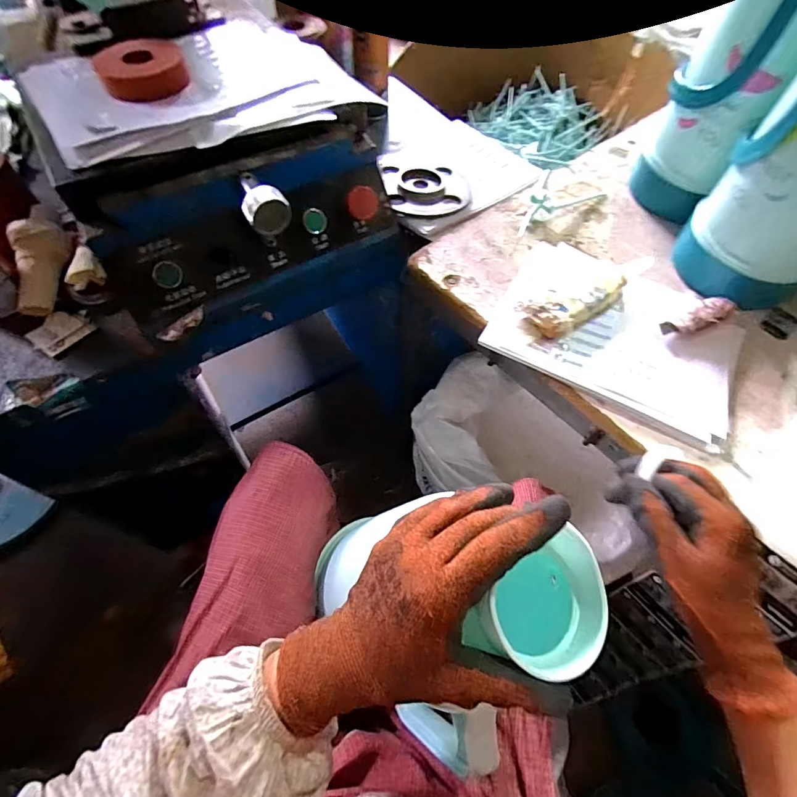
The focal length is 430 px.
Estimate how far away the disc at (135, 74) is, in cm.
49.7
